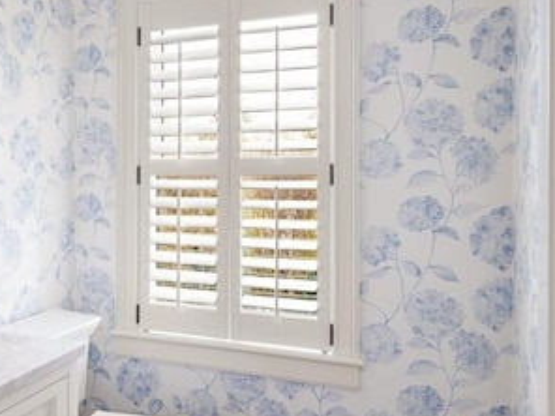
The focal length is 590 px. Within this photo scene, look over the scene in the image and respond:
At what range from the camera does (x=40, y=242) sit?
2.31 m

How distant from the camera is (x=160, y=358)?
2.45 meters

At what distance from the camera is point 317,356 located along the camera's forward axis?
229cm

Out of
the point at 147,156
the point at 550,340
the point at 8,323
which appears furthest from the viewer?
the point at 147,156

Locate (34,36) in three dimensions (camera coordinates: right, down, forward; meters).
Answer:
(-0.98, -0.70, 2.25)

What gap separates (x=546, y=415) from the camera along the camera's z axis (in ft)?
2.81

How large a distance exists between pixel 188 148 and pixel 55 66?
69 centimetres

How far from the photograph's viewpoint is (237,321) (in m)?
2.38

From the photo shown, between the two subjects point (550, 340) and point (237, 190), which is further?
point (237, 190)

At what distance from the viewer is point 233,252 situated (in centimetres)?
236

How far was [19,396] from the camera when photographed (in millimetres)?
1258

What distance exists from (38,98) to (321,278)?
4.39ft

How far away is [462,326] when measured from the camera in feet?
7.27

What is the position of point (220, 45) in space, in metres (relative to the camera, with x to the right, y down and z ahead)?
(-0.24, -0.65, 2.37)

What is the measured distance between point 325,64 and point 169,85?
635 millimetres

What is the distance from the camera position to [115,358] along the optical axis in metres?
2.51

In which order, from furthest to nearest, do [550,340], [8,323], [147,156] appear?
1. [147,156]
2. [8,323]
3. [550,340]

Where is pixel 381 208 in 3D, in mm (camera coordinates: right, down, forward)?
(358, 2, 2278)

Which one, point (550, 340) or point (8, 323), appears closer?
point (550, 340)

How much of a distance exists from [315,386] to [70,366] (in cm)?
112

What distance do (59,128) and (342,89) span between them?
3.90 ft

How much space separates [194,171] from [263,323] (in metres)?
0.67

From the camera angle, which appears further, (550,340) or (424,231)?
(424,231)
